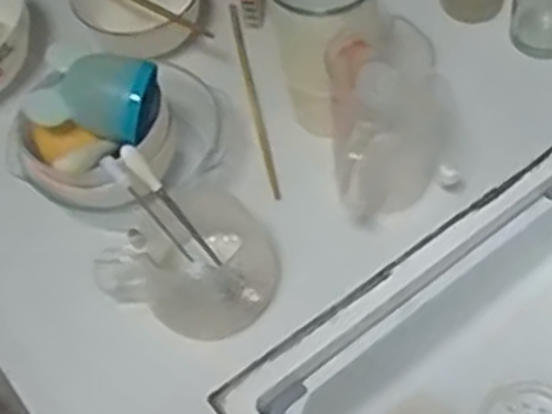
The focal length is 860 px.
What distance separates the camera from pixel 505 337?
81.2 cm

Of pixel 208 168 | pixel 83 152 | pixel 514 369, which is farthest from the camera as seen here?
pixel 514 369

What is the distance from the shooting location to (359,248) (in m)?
0.704

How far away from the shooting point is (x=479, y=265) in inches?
28.12

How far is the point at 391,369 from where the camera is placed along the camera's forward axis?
71.9 cm

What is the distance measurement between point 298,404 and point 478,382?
23.6 centimetres

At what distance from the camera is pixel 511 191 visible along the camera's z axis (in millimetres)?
714

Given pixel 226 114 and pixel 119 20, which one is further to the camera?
pixel 119 20

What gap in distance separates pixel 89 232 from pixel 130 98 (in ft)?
0.488

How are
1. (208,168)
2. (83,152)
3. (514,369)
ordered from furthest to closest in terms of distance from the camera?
(514,369) → (208,168) → (83,152)

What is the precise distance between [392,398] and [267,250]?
0.646 feet

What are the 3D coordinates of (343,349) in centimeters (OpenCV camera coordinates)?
(5.3, 11.1, 67.0)

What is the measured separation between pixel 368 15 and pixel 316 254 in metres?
0.194

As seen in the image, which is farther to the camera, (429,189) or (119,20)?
(119,20)

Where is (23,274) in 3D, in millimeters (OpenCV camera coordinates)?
(-198, 54, 723)

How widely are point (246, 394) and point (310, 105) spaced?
9.92 inches

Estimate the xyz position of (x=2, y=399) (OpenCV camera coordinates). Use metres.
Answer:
(-0.222, 0.159, 0.747)

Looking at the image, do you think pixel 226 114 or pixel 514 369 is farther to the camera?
pixel 514 369

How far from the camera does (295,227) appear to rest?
715 millimetres

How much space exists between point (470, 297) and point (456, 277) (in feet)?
0.115

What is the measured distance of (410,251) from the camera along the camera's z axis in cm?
69.1

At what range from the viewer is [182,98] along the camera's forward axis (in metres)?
0.833

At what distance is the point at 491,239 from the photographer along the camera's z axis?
0.714 meters
